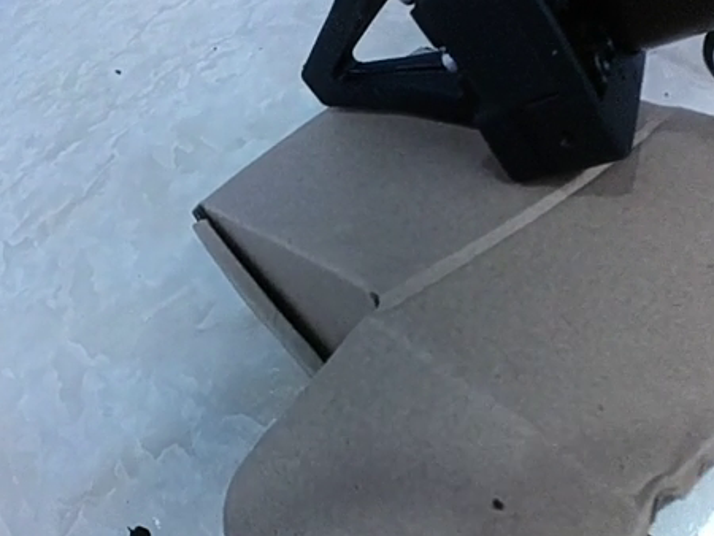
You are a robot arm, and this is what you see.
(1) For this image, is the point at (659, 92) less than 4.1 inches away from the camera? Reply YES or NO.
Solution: NO.
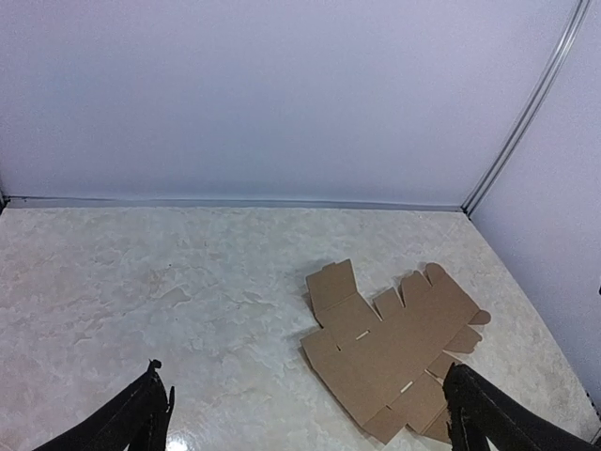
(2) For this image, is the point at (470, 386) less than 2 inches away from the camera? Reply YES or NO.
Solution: NO.
